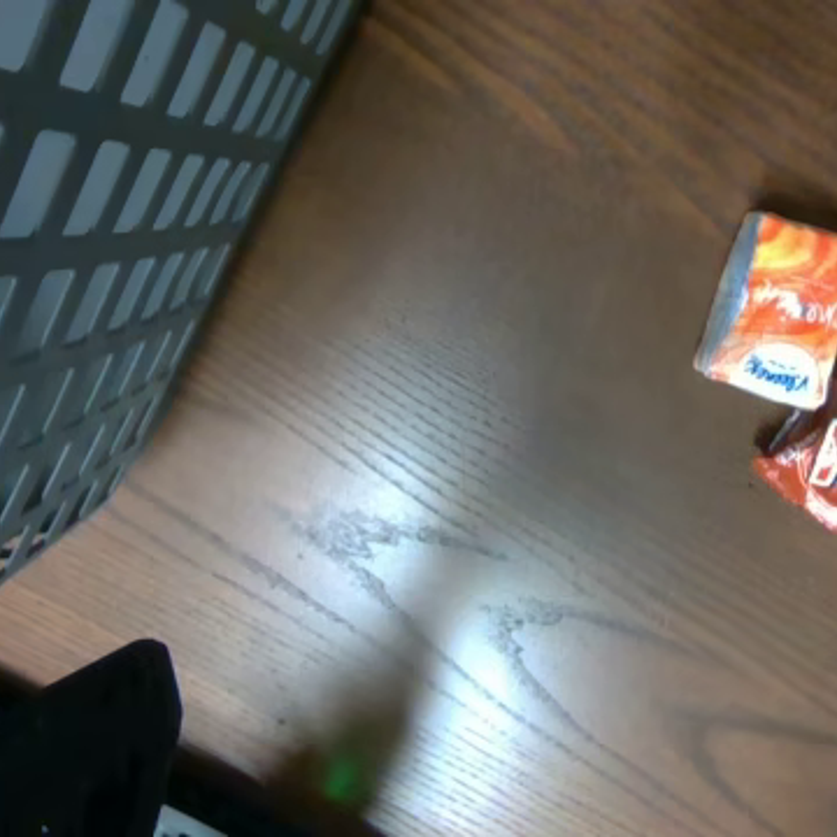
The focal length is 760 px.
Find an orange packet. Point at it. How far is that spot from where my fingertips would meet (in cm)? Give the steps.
Where the fingertips would meet: at (523, 686), depth ≈ 9.5 cm
Orange packet: at (796, 270), depth ≈ 30.9 cm
Forward = object depth − fingertip depth = 30.9 − 9.5 = 21.4 cm
Right of the fingertips ≈ 11.0 cm
Down from the fingertips ≈ -9.4 cm
Total distance = √(forward² + right² + down²) = √(21.4² + 11.0² + (-9.4)²) = 25.8 cm
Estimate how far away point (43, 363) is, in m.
0.219
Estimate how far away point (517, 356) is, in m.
0.358
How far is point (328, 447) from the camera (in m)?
0.374
